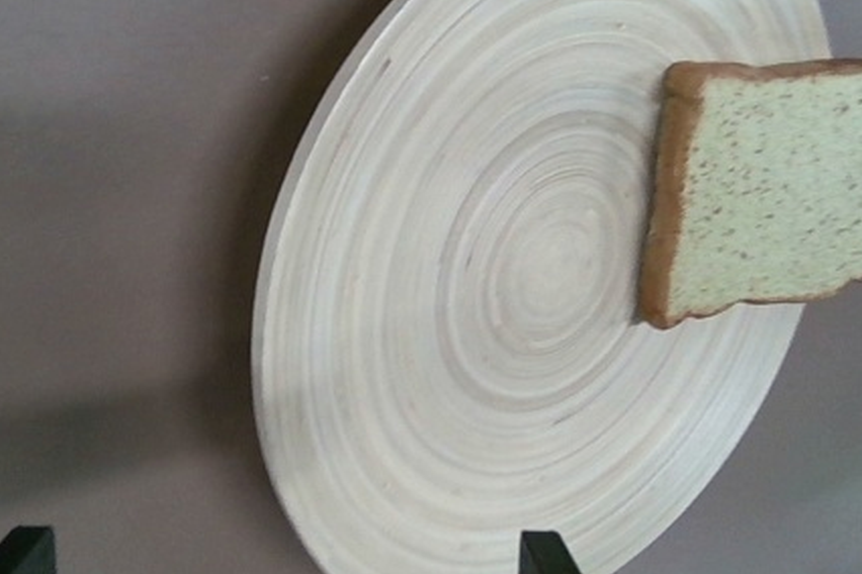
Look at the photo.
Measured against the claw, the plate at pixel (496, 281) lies right.
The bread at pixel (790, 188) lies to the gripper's right.
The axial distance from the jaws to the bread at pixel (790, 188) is 17.9 cm.
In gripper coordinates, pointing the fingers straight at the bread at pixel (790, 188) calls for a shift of 20.4 cm to the right and 7.3 cm up.
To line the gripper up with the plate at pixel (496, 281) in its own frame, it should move 7.2 cm to the right and 3.6 cm up.
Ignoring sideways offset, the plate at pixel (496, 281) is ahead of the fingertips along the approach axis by 15.1 cm.
